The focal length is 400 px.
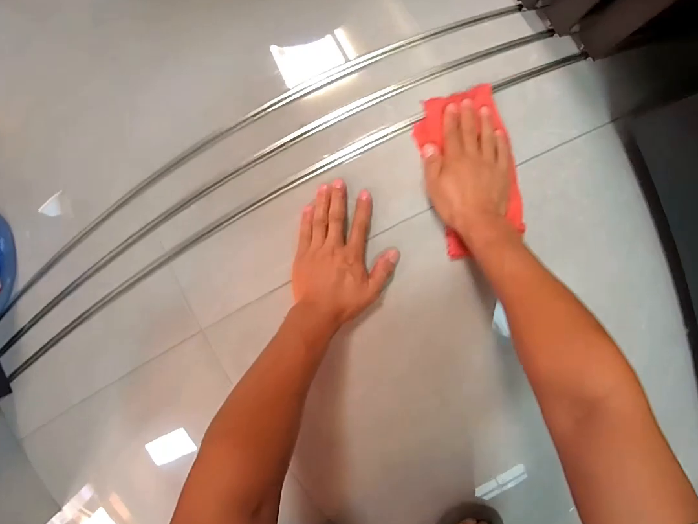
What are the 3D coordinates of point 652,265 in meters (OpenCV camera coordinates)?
(0.453, 0.006, 0.472)

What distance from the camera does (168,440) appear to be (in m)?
0.560

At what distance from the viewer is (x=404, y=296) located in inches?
20.27

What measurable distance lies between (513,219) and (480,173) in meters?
0.078

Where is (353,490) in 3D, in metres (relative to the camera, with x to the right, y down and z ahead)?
(-0.005, 0.336, 0.520)

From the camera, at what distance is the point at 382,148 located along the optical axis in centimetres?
50.7

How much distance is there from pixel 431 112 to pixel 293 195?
0.212m

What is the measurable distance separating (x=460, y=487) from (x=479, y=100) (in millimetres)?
561

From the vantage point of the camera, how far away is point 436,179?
0.479 meters

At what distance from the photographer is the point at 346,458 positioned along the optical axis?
0.512 metres

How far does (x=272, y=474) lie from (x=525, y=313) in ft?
0.897

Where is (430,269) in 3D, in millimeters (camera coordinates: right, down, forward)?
(106, 10, 513)

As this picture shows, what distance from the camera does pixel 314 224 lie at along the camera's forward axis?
1.653ft

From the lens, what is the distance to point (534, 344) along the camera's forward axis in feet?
1.053

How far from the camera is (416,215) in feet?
1.680

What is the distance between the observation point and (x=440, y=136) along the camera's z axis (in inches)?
19.28

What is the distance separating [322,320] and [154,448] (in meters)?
0.408
